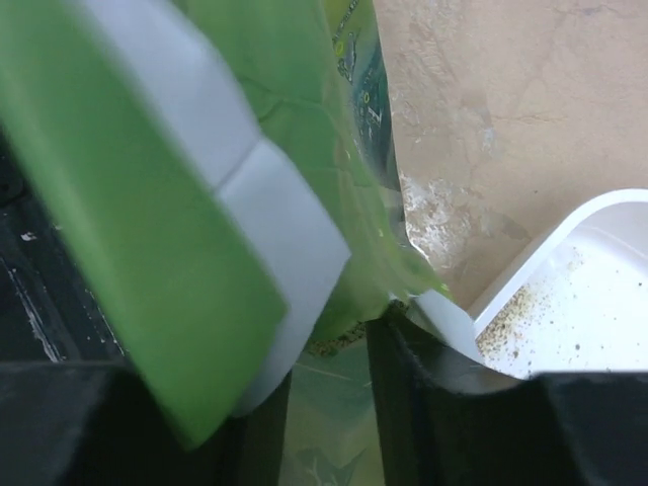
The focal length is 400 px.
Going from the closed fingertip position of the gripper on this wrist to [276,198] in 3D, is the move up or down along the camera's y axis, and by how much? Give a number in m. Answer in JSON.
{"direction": "up", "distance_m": 0.028}

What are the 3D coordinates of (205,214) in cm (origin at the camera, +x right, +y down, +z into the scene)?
(-2.1, -0.6, 6.4)

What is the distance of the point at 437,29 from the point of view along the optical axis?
1.069 ft

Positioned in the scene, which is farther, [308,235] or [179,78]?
[308,235]

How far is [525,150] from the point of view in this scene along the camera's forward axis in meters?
0.328

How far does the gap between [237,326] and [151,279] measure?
16mm

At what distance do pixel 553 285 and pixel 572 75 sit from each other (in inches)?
6.84

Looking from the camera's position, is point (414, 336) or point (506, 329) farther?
point (506, 329)

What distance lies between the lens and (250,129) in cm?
7.4

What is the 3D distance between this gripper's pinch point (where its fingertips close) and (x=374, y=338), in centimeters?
3.1

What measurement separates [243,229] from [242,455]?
0.041 meters

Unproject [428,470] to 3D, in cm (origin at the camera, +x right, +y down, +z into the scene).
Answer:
(1.6, 3.8, 6.7)

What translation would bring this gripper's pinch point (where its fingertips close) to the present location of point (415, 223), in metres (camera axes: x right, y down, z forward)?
(0.071, -0.039, 0.182)

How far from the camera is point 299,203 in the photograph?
8.1 cm

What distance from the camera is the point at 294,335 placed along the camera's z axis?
8.1 cm

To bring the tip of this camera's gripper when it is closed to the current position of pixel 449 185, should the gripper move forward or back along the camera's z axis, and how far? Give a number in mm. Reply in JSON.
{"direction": "forward", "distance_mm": 181}

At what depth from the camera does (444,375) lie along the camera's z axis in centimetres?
7.2

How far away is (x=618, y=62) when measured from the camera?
32.4 cm

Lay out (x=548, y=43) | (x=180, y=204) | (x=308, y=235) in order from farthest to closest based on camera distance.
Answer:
(x=548, y=43) → (x=308, y=235) → (x=180, y=204)

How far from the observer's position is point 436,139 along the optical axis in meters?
0.329

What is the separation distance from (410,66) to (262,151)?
0.296m

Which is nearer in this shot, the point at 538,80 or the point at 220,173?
the point at 220,173

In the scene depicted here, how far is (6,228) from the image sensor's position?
33.4 centimetres

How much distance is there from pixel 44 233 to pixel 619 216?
1.485ft

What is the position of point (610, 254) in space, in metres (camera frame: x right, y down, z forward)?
(0.229, 0.005, 0.324)

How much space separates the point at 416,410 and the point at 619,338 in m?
0.346

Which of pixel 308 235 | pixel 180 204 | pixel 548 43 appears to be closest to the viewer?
pixel 180 204
